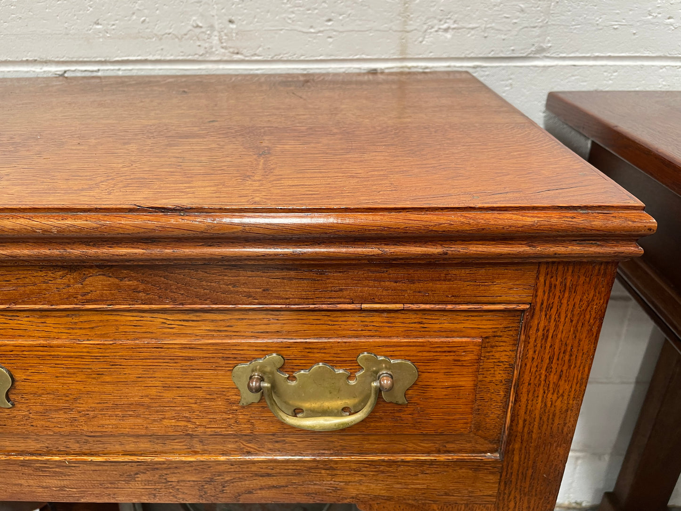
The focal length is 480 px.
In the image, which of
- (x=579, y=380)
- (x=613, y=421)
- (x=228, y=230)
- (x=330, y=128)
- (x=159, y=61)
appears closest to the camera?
(x=228, y=230)

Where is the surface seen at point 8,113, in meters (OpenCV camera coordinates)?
(-0.33, -0.14, 0.49)

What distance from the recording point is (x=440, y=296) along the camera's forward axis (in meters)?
0.33

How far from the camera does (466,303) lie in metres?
0.33

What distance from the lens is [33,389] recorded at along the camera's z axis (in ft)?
1.19

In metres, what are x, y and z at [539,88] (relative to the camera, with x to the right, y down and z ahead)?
(0.29, -0.25, 0.71)

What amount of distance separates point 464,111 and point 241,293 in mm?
309

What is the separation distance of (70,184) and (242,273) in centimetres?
13

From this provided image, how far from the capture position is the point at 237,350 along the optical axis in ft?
1.14

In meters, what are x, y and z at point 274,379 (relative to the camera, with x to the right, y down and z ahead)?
(-0.05, 0.09, 0.36)

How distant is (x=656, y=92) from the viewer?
2.09 ft

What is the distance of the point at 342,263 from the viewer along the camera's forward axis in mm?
313

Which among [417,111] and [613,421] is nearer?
[417,111]

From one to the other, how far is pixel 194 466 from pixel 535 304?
0.30 m

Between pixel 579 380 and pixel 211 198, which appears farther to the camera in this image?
pixel 579 380

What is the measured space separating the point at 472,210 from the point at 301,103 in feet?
1.01

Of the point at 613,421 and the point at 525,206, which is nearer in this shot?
the point at 525,206

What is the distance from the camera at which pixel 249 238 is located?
289 millimetres

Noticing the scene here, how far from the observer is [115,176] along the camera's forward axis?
329 millimetres

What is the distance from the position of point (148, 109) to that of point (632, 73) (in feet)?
2.19

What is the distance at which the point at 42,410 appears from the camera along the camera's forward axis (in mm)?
372

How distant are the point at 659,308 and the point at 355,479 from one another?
1.20ft

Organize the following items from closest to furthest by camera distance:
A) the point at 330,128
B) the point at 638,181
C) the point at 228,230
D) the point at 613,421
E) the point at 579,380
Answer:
the point at 228,230
the point at 579,380
the point at 330,128
the point at 638,181
the point at 613,421
